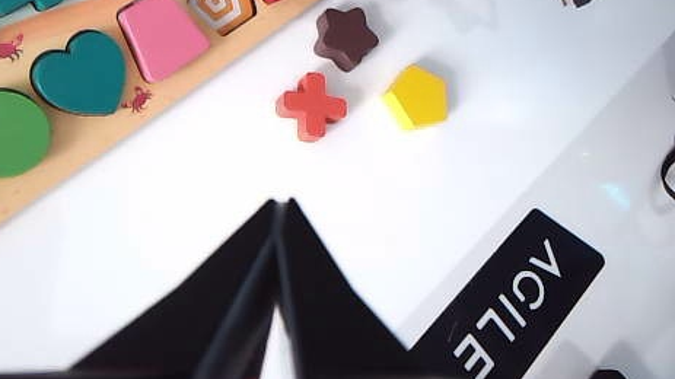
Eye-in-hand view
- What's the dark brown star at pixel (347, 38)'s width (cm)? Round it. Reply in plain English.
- The true width of the dark brown star at pixel (347, 38) is 3 cm.
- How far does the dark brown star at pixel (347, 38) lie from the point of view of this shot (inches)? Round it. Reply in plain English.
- The camera sees the dark brown star at pixel (347, 38) at a depth of 12 in.
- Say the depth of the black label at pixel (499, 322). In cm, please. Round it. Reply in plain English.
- The range from the camera to the black label at pixel (499, 322) is 36 cm.
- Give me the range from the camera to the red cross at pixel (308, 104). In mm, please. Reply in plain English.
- The estimated depth of the red cross at pixel (308, 104) from the camera is 296 mm.
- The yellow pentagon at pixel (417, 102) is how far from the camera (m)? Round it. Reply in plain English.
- Seen from the camera, the yellow pentagon at pixel (417, 102) lies at a depth of 0.32 m.
